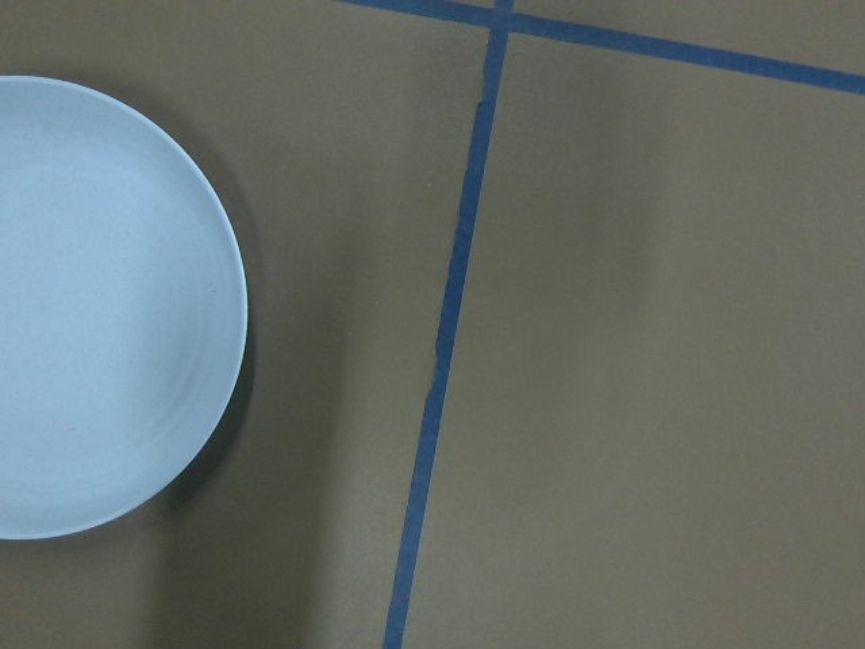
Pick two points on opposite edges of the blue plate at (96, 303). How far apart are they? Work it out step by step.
True size ≈ 20.5 cm
Opposite edges: (124, 104), (124, 514)
Apparent size = 514 − 104 = 410 px
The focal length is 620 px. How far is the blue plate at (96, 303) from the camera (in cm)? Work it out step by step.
Distance from the camera = focal length × true size / apparent size = 620 × 20.5 / 410 = 31.0 cm
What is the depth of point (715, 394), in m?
0.340
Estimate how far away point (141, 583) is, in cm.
33.8
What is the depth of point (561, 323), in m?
0.338
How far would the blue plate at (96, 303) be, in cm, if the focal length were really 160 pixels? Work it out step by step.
Distance from the camera = focal length × true size / apparent size = 160 × 20.5 / 410 = 8.0 cm
